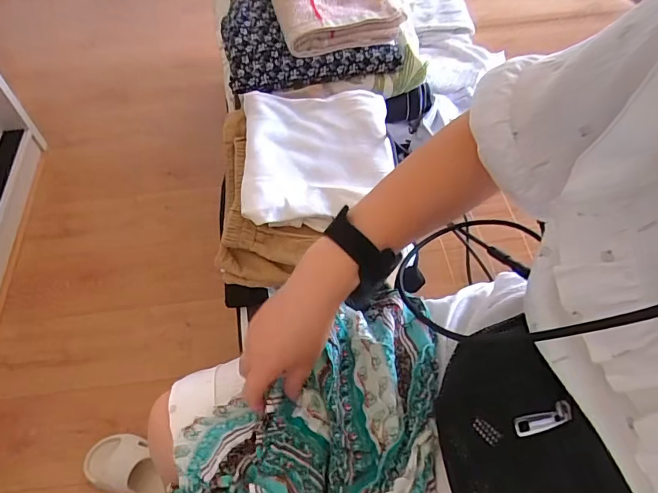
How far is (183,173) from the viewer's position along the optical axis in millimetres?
1335

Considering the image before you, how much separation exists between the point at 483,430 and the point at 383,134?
1.195ft

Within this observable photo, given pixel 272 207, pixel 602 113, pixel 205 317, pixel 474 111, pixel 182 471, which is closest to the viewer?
pixel 602 113

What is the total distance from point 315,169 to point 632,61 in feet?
1.116

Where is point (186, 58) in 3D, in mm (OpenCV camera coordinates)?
(-536, -707, 1587)

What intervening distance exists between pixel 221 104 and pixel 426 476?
141.8 centimetres

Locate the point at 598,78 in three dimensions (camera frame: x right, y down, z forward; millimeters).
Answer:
(163, -102, 279)

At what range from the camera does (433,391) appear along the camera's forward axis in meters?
0.413

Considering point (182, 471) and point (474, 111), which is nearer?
point (474, 111)

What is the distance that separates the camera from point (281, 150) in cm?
54.6

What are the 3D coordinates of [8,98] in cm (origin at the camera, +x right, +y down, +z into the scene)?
(-92.3, -42.8, 117.5)

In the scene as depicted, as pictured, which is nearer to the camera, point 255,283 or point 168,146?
point 255,283

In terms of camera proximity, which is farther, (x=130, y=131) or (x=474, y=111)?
(x=130, y=131)

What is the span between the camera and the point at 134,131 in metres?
1.418

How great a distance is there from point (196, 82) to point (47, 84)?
0.504 metres

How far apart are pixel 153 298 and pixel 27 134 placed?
2.346 feet

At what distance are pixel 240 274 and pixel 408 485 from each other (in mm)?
287

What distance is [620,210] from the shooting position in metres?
0.276

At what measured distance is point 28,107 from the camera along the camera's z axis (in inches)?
51.75

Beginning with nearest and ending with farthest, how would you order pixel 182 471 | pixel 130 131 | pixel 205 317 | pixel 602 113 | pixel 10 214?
pixel 602 113
pixel 182 471
pixel 205 317
pixel 10 214
pixel 130 131

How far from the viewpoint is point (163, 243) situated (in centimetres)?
117.9

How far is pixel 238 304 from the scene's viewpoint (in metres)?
0.559

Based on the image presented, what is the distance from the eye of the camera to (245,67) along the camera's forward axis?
0.589m
